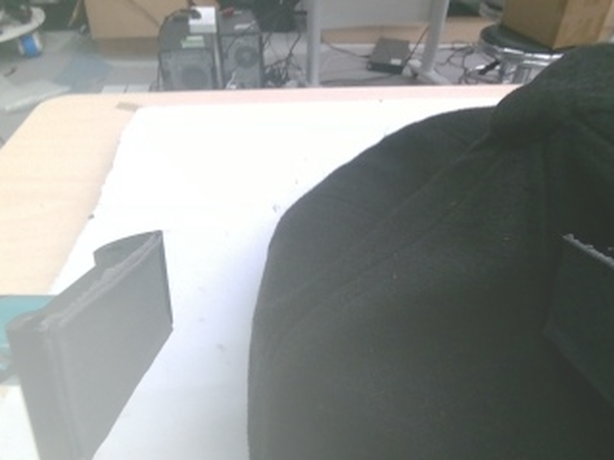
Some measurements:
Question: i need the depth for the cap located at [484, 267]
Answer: 3.7 in

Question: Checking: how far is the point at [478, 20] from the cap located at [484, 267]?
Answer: 111.1 in

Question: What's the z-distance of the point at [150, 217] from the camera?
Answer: 8.9 in

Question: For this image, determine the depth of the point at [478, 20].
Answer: 95.6 in

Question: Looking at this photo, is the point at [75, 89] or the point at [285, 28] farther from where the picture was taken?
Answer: The point at [285, 28]

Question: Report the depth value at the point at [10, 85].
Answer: 75.6 in

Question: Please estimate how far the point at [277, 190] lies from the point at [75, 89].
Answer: 80.3 in

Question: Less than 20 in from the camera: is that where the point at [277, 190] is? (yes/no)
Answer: Yes

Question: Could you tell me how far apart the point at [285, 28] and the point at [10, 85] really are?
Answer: 58.6 in

